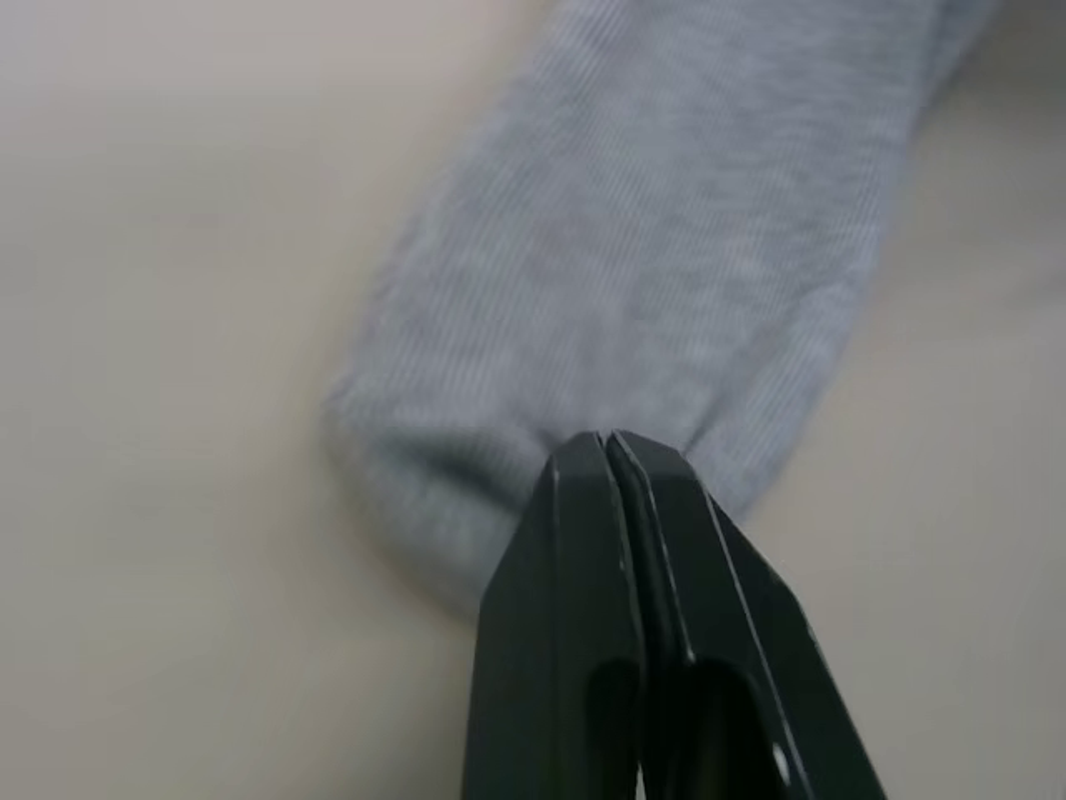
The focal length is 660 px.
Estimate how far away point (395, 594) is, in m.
0.085
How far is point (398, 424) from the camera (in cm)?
8.4
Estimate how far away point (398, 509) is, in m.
0.083
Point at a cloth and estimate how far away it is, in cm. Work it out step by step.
Pixel: (642, 257)
Edges: (441, 178), (839, 355)
Apparent size = √((839 - 441)² + (355 - 178)²) = 436 px
Real size ≈ 6.8 cm
Distance from the camera = focal length × real size / apparent size = 660 × 6.8 / 436 = 10.3 cm
